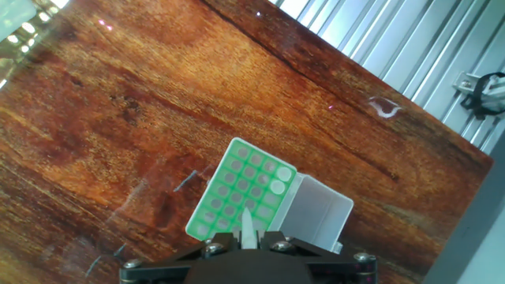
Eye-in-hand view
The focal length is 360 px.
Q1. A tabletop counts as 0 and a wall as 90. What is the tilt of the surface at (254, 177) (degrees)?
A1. 3

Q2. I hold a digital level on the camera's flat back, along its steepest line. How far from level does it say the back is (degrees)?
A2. 5

